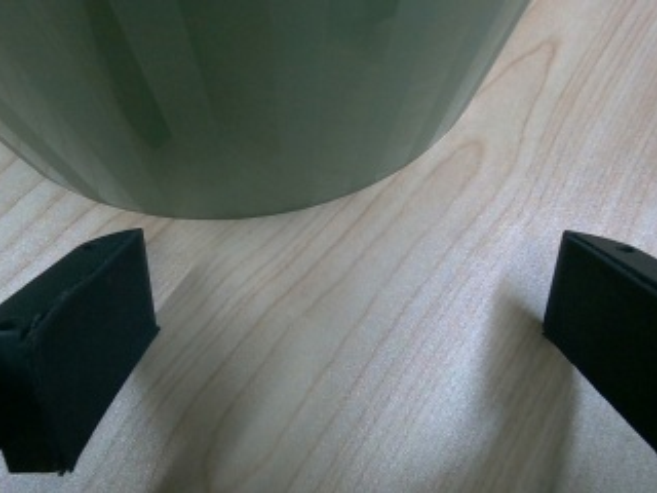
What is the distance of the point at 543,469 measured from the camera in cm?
8.8

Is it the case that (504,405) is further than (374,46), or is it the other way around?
(504,405)

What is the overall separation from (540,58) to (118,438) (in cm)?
15.2

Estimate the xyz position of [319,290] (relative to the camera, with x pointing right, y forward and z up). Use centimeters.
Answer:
(-0.2, 10.3, -1.0)

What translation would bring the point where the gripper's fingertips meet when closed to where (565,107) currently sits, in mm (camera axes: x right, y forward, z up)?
(62, 15, 47)

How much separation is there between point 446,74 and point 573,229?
5.3cm

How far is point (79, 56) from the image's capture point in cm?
6.2

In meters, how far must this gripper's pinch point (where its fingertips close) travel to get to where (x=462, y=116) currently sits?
0.06

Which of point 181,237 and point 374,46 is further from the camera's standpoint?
point 181,237

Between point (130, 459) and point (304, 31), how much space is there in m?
0.09

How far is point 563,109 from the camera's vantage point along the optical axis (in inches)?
5.05

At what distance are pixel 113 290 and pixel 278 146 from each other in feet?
0.13

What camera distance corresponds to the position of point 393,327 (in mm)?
100

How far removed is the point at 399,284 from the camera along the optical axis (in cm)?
10.4

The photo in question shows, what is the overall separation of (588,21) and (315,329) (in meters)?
0.13

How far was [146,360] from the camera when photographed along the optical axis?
0.314ft

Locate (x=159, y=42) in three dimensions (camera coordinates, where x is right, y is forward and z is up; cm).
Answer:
(-2.3, 6.0, 2.8)

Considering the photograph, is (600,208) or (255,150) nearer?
(255,150)

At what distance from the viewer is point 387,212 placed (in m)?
0.11

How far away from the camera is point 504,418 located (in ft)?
0.30

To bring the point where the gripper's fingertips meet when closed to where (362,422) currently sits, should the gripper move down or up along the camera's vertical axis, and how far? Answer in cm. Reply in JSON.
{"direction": "down", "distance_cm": 2.8}

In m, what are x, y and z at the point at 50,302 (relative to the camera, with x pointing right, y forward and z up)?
(-0.040, 0.062, -0.008)

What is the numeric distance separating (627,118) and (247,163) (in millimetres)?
110

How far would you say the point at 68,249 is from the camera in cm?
10.6

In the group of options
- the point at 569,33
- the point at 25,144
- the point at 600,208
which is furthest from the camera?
the point at 569,33

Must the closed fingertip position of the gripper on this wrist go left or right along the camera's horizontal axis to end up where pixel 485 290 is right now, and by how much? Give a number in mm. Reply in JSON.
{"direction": "right", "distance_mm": 30}

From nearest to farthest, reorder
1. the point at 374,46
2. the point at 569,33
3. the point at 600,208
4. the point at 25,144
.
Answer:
the point at 374,46 < the point at 25,144 < the point at 600,208 < the point at 569,33
